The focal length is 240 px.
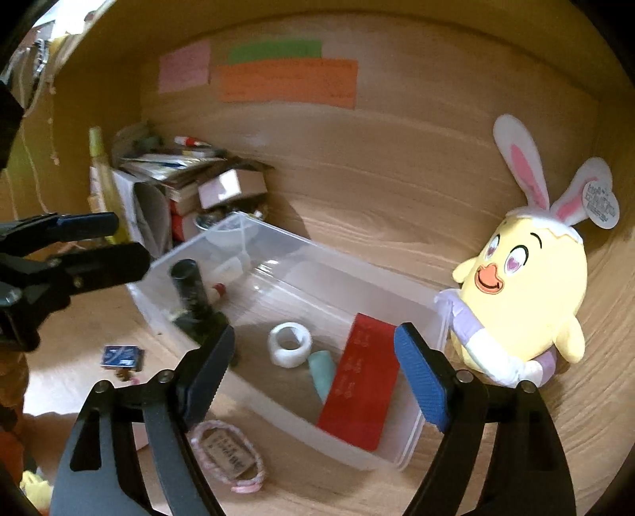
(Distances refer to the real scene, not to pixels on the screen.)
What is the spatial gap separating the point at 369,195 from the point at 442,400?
0.28 meters

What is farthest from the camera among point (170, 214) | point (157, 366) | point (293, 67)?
point (170, 214)

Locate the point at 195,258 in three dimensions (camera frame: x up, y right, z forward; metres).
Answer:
(0.006, -0.126, 0.242)

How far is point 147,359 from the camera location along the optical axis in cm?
19.7

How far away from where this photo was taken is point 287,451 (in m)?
0.15

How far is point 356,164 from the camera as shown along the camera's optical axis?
0.28 m

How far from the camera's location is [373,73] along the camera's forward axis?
21.1 centimetres

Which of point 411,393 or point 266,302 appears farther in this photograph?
point 266,302

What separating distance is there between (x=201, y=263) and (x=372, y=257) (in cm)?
23.0

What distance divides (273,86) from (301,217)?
0.647 feet

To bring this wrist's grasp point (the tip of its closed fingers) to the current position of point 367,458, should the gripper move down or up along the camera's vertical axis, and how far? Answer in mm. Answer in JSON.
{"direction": "down", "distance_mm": 68}

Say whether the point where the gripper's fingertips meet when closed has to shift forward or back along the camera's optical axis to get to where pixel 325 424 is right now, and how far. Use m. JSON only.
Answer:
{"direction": "forward", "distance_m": 0.029}

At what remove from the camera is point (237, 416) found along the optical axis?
17.2 cm

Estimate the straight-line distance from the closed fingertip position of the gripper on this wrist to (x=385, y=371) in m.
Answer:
0.11

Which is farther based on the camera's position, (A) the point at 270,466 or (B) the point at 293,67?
(B) the point at 293,67

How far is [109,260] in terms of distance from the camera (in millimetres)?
76

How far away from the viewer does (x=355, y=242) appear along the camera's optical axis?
0.35 meters

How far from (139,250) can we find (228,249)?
0.656 feet

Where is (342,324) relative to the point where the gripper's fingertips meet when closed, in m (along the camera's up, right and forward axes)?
(-0.029, 0.031, 0.132)

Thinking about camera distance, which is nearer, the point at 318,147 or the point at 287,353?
the point at 287,353

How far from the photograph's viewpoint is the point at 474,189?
23.7 cm

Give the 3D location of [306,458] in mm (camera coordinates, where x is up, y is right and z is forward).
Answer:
(-154, -5, 148)

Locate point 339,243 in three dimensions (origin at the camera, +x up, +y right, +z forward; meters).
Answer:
(0.030, 0.039, 0.357)

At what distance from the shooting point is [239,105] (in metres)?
0.29

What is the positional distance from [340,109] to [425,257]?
224 millimetres

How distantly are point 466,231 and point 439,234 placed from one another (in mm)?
37

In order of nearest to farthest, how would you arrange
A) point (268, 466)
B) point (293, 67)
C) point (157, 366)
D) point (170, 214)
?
point (268, 466), point (157, 366), point (293, 67), point (170, 214)
